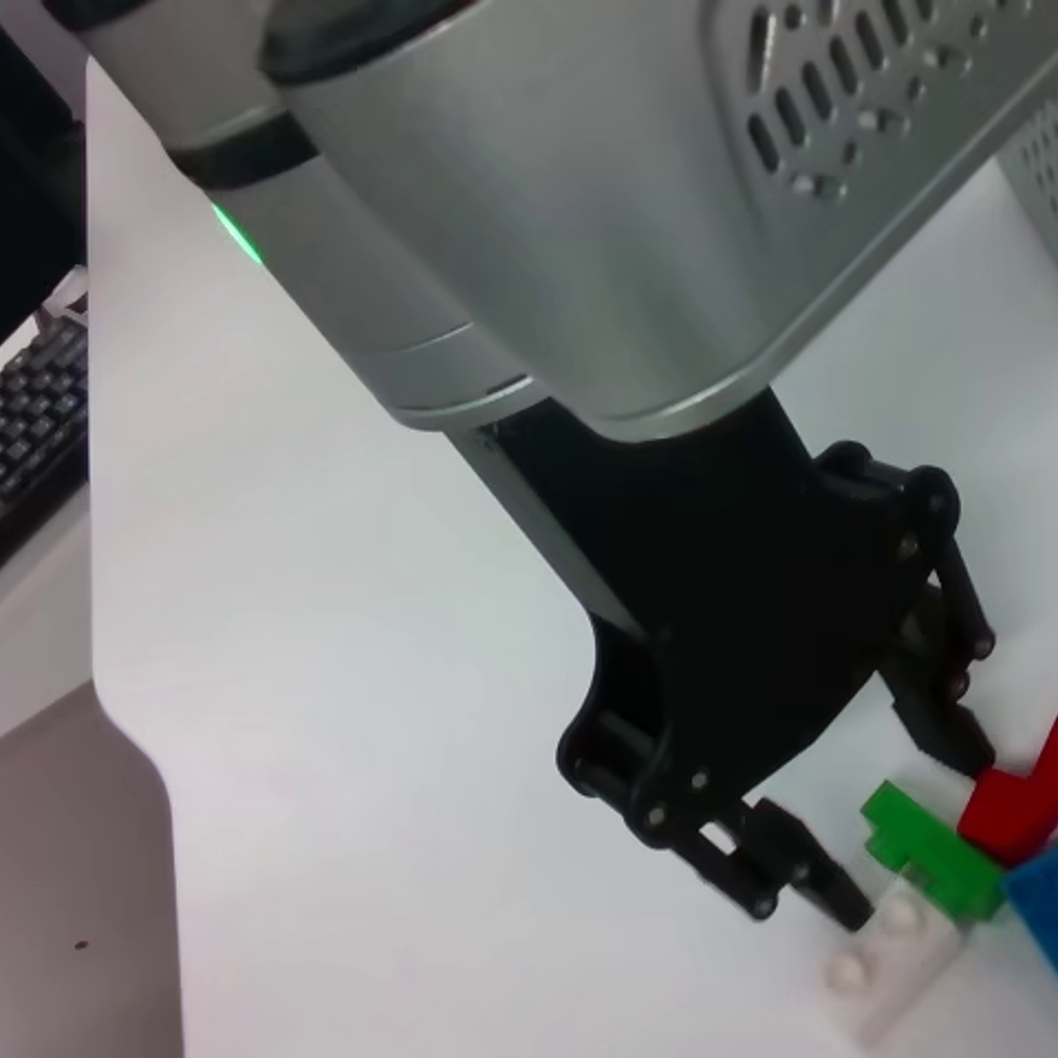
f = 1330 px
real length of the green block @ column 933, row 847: 3.4 cm
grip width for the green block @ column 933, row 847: 1.4 cm
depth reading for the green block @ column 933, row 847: 28.0 cm
